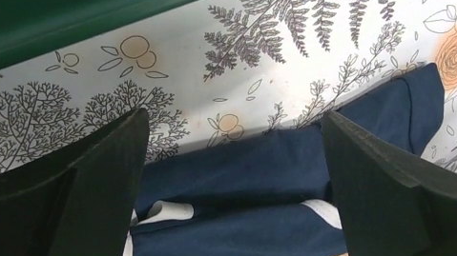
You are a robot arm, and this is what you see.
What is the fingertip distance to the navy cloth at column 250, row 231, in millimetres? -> About 70 mm straight-line.
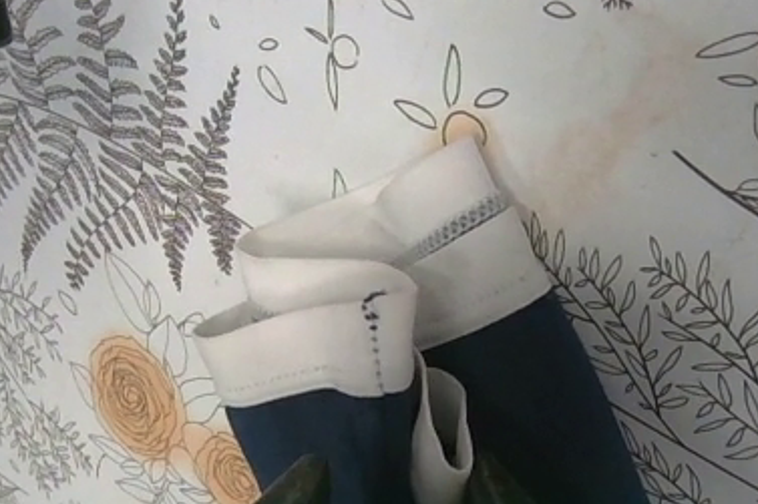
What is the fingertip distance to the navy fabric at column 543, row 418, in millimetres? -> About 30 mm straight-line.
